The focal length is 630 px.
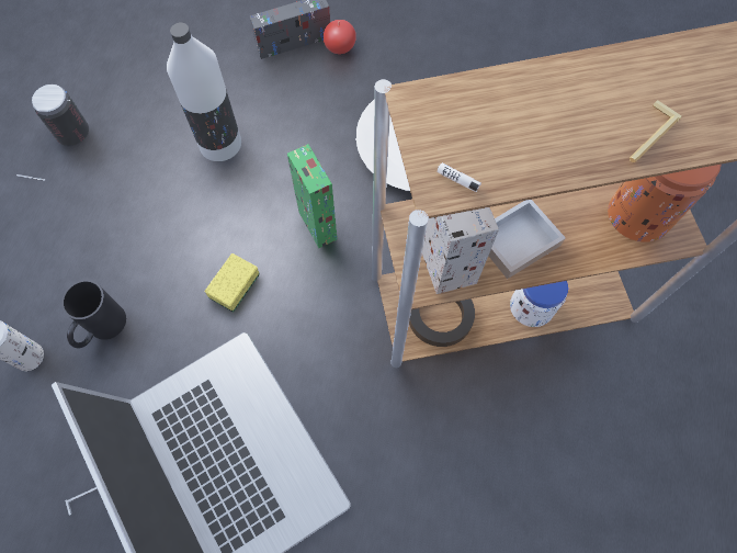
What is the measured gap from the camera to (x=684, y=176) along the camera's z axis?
77.4 centimetres

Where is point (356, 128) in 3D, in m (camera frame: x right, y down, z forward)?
(-0.024, -0.295, 1.268)

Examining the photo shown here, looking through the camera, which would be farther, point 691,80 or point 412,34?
point 412,34

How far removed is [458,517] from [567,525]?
165 mm

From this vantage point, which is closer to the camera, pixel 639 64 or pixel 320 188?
pixel 639 64

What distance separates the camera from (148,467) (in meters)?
0.965

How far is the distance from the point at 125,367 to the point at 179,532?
0.317 m

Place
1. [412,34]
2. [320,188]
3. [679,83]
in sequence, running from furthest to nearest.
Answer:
[412,34] > [320,188] > [679,83]

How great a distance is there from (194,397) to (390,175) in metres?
0.555

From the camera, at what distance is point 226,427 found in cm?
104.5

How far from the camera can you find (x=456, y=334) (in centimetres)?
109.5

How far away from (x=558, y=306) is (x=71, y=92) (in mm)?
1091

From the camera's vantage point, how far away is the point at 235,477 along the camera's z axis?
39.91 inches

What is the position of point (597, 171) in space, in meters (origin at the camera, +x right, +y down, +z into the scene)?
(0.225, -0.104, 0.645)

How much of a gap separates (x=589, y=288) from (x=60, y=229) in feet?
3.284

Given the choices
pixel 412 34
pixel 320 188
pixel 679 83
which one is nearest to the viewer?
pixel 679 83

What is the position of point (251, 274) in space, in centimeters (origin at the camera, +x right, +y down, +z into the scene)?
(-21.1, -0.3, 113.4)

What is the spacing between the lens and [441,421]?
41.91 inches

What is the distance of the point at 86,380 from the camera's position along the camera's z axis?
3.568 feet

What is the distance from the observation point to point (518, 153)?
2.146 feet

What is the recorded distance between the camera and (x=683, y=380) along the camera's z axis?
43.13 inches

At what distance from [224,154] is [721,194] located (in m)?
0.948
